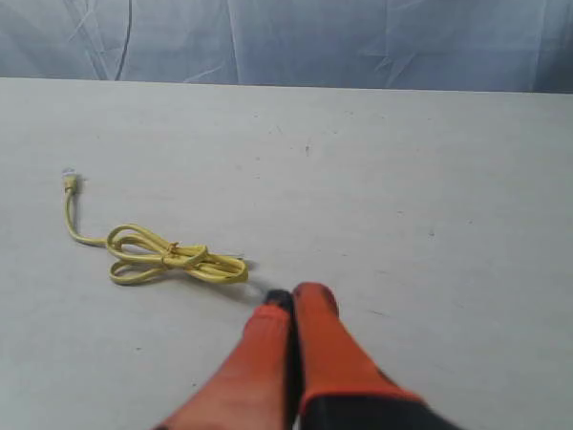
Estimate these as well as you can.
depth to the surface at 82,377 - 30.4 cm
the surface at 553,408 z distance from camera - 27.5 cm
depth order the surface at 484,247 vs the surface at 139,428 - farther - the surface at 484,247
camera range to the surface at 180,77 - 83.1 cm
